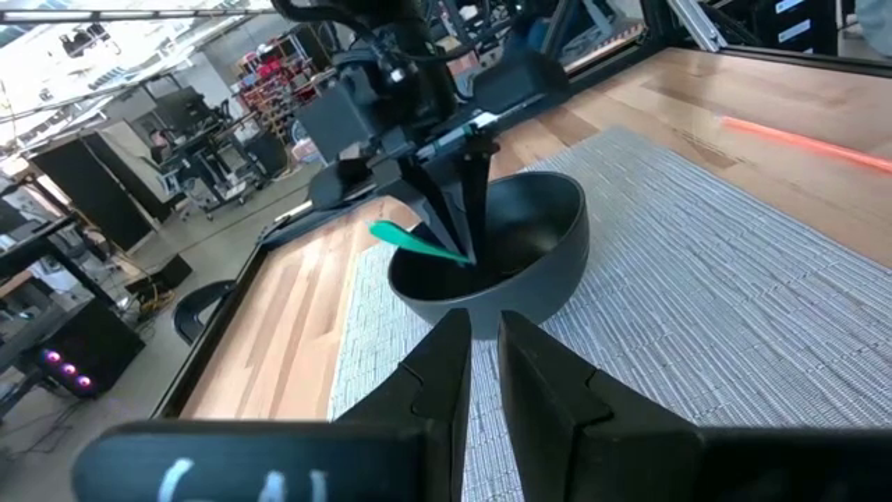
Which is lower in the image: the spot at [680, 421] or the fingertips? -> The spot at [680, 421].
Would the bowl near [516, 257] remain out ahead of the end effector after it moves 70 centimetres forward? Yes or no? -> No.
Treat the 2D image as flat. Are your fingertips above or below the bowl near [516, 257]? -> Below.
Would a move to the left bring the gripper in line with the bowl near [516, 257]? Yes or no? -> No.
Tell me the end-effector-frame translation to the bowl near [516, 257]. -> 4.6 centimetres right; 7.8 centimetres down; 26.6 centimetres forward.
